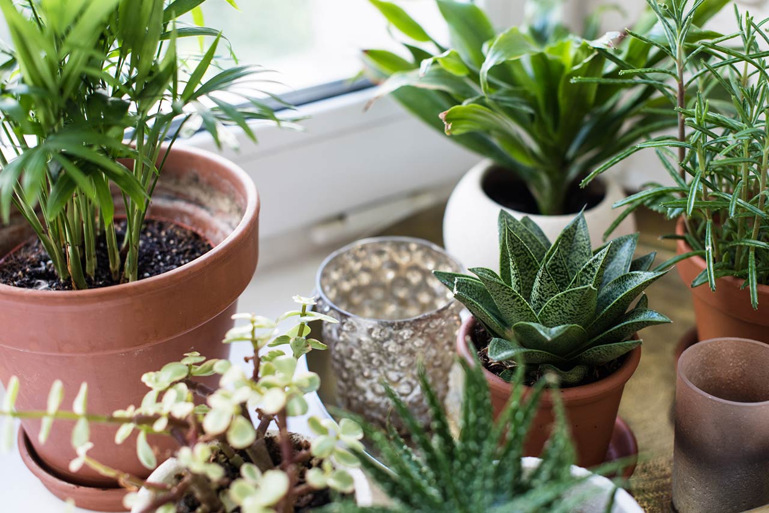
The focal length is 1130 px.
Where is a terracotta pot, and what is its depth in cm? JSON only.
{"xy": [575, 401], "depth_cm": 57.5}
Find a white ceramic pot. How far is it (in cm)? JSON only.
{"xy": [485, 215], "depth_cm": 71.6}
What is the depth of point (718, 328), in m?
0.652
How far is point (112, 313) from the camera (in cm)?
56.1
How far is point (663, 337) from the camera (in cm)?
74.5
